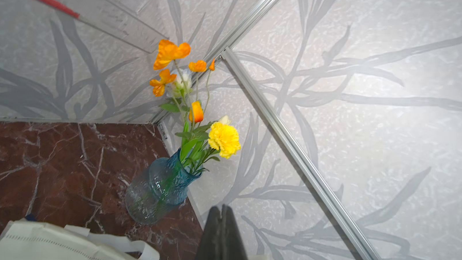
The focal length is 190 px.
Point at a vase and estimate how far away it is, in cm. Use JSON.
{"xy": [157, 191], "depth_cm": 46.0}
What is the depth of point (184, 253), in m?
0.54
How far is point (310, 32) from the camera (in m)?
0.56
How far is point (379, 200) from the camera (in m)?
0.46
